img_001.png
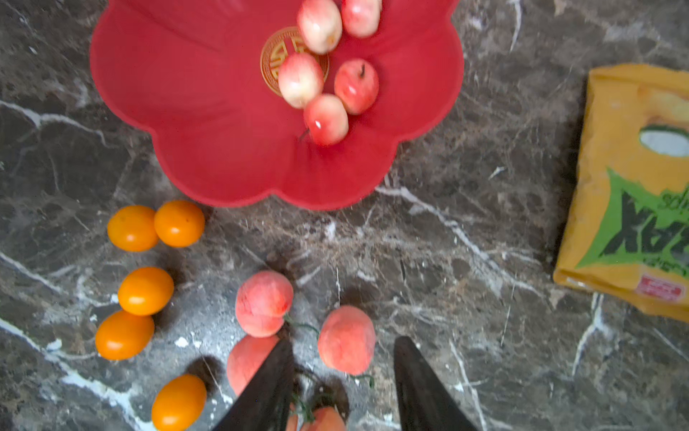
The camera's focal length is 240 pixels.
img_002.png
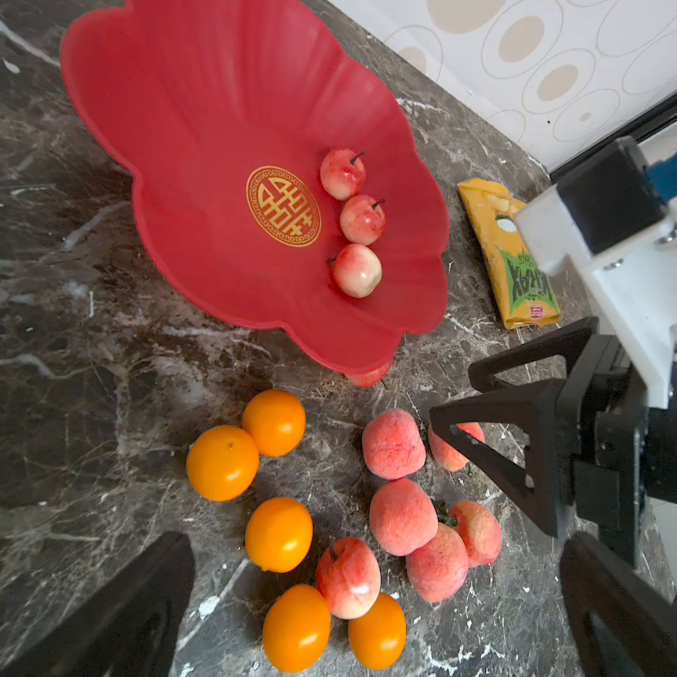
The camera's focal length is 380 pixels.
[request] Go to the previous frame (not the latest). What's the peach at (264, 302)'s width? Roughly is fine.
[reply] 36 mm
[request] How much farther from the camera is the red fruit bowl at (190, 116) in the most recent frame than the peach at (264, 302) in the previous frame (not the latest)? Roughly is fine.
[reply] 75 mm
